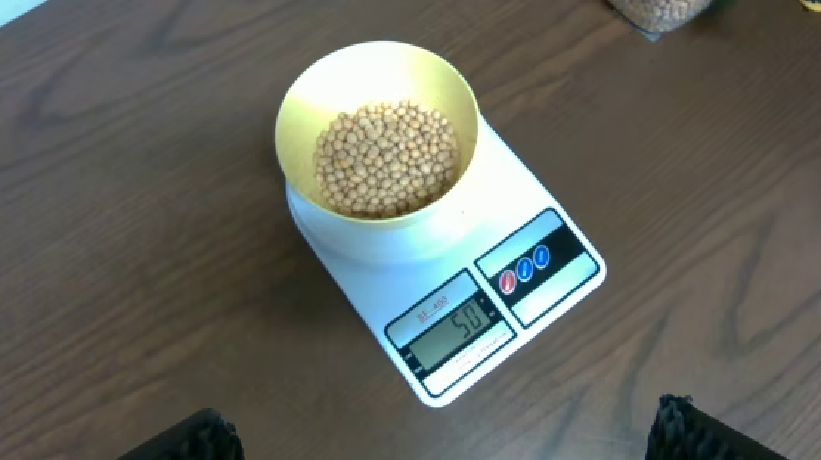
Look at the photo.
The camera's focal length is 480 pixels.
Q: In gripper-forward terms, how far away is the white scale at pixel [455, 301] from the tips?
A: ~0.198 meters.
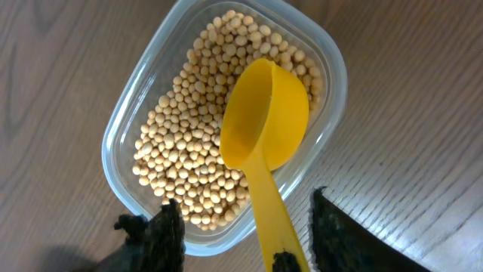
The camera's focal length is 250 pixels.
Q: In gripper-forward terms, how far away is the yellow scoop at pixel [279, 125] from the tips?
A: ~0.037 meters.
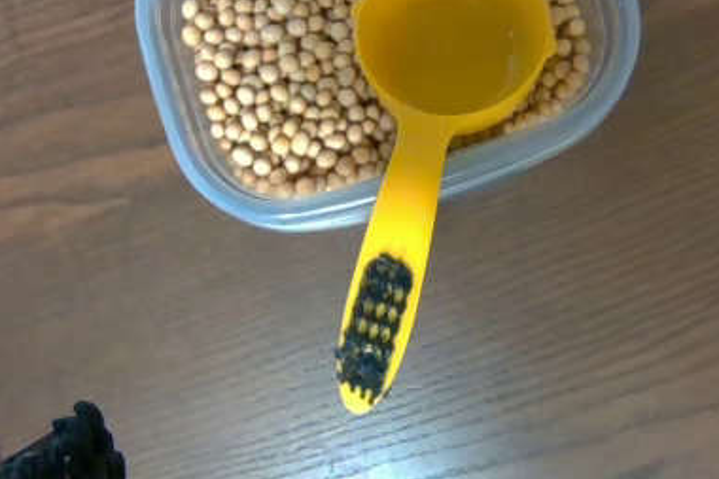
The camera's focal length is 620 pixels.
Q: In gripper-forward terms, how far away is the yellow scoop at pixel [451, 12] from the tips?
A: ~0.156 meters.
